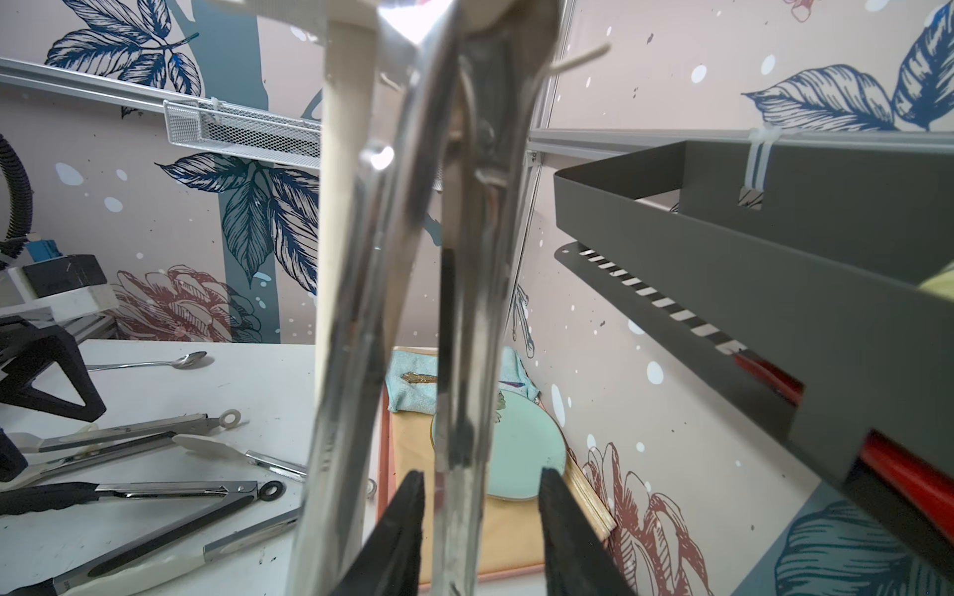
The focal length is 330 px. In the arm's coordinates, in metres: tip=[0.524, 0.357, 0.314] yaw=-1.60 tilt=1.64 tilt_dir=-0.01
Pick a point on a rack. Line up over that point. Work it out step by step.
Rack: pixel (790, 280)
Where the gripper would land: (480, 485)
Offset right in the picture ≈ 0.075 m
Offset up in the picture ≈ 0.022 m
Picture right, in the arm's axes = (cos(yaw), sin(yaw)) = (cos(-1.60), sin(-1.60)) = (-0.029, -1.000)
Picture up, in the arm's axes = (-sin(yaw), cos(yaw)) = (1.000, -0.029)
Move = offset right × picture right + offset up × picture up = 0.075 × (-0.029, -1.000) + 0.022 × (1.000, -0.029) = (0.020, -0.076) m
New position = tip + move = (0.524, 0.357) + (0.020, -0.076) = (0.544, 0.281) m
Length of the move = √(0.020² + (-0.076)²) = 0.079 m
Lined up to begin with (within 0.02 m)? 0.079 ≥ 0.02, so no
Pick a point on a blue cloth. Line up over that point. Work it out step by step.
Blue cloth: pixel (412, 396)
Where the gripper would land: (480, 485)
Offset right in the picture ≈ -0.045 m
Offset up in the picture ≈ 0.353 m
Picture right, in the arm's axes = (cos(yaw), sin(yaw)) = (cos(-1.60), sin(-1.60)) = (-0.029, -1.000)
Picture up, in the arm's axes = (-sin(yaw), cos(yaw)) = (1.000, -0.029)
Move = offset right × picture right + offset up × picture up = -0.045 × (-0.029, -1.000) + 0.353 × (1.000, -0.029) = (0.354, 0.035) m
New position = tip + move = (0.524, 0.357) + (0.354, 0.035) = (0.878, 0.392) m
Length of the move = √(0.354² + 0.035²) = 0.356 m
Lined up to begin with (within 0.02 m)? 0.356 ≥ 0.02, so no
